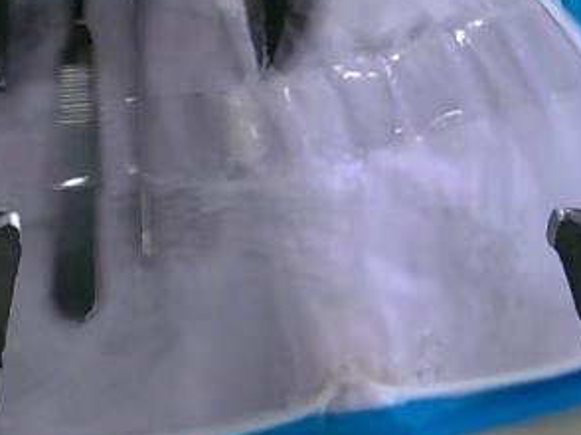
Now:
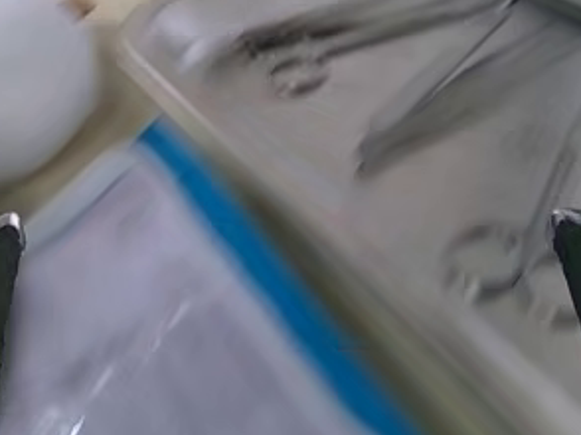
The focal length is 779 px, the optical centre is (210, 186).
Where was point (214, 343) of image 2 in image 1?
[511, 52]
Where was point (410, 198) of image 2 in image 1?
out of view
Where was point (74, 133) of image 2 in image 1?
out of view
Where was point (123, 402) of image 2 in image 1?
[420, 75]
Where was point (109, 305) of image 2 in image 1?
[418, 1]
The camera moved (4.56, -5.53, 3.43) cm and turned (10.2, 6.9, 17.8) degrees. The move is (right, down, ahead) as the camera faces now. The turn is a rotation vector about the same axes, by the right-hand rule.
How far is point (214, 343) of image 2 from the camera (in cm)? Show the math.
In image 1: (511, 52)
Lens distortion: small
Corrected for the turn = (511, 52) rotated by (-10.2, -6.9, -17.8) degrees = (372, 126)
Disparity in y = 126 - 343 = -217 px
Pixels from centre = 126 - 186 = -60 px
Depth = (focal length * move down - pixels from centre * move ahead) / disparity = (779 * (-5.53) - (-60) * 3.43) / (-217) = (-4307.87 - (-205.8)) / (-217) = -4102.07 / (-217) = 18.9 cm
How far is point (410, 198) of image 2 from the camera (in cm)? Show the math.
In image 1: out of view, so can't triangulate
Estimated depth: about 24.0 cm
